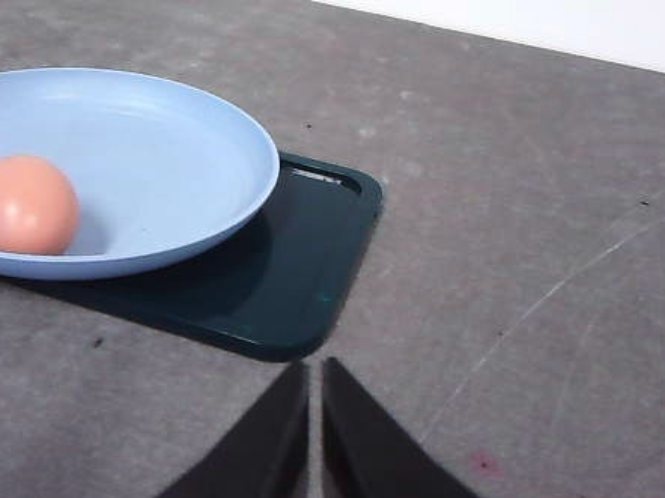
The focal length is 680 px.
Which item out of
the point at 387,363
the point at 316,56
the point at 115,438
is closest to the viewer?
the point at 115,438

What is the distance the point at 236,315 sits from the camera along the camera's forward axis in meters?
0.30

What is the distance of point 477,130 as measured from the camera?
1.667 feet

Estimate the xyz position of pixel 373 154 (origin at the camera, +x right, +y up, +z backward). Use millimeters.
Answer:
(28, 63, -452)

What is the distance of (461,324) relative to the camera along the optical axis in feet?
1.07

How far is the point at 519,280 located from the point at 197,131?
20.5cm

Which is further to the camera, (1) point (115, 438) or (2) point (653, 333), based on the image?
(2) point (653, 333)

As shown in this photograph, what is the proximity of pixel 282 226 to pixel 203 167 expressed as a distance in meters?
0.06

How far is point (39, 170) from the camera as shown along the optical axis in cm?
29.2

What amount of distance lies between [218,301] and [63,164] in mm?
136

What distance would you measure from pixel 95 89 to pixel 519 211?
272mm

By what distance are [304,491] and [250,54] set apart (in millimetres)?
505

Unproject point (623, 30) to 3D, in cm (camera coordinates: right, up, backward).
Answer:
(28.6, 21.5, -67.1)

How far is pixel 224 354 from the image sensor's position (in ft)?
0.94

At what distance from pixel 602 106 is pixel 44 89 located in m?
0.44

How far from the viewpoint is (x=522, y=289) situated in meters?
0.35

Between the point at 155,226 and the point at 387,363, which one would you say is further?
the point at 155,226

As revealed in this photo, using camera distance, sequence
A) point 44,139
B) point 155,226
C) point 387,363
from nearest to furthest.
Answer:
point 387,363, point 155,226, point 44,139

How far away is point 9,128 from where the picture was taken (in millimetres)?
381

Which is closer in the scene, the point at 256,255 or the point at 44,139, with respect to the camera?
the point at 256,255

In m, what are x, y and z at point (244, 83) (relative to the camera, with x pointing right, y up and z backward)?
(-0.067, 0.127, -0.514)

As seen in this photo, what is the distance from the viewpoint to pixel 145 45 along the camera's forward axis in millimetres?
547

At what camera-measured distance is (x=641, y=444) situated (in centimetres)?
28.3
